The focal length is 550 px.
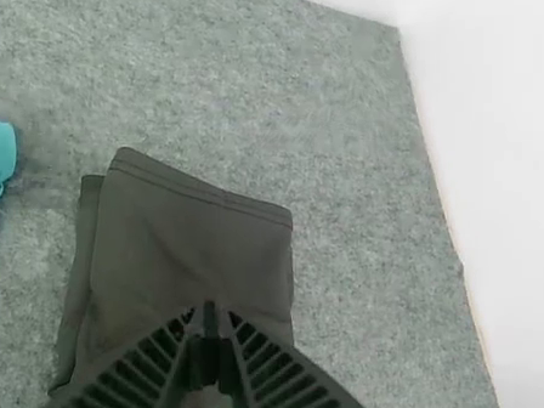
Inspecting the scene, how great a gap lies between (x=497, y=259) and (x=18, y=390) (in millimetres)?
428

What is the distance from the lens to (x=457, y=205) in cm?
57.7

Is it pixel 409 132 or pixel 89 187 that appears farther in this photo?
pixel 409 132

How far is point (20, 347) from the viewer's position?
32.4cm

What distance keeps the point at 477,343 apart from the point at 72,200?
15.40 inches

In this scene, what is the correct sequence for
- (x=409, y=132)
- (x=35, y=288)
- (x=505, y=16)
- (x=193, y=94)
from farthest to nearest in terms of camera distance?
(x=409, y=132), (x=505, y=16), (x=193, y=94), (x=35, y=288)

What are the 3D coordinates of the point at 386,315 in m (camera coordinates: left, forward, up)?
(-0.101, 0.483, -0.098)

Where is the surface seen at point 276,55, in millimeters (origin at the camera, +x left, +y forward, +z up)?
(-4, 547, 146)

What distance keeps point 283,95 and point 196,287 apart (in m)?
0.230

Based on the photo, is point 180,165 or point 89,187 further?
point 180,165

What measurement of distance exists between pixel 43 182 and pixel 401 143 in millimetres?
370

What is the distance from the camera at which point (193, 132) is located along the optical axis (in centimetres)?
45.7

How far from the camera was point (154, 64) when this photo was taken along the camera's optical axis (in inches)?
18.33

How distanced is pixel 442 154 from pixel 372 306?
8.28 inches

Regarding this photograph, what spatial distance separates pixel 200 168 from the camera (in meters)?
0.446

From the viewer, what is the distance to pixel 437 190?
59.1cm

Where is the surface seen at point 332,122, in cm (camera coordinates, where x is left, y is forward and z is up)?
(-5.9, 54.9, 8.1)

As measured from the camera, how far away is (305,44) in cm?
57.7

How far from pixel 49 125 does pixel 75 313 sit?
14.2cm

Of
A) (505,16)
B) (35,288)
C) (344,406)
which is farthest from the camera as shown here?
(505,16)

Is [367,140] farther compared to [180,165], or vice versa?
[367,140]

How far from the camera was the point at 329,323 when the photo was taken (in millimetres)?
449

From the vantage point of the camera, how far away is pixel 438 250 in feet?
1.812
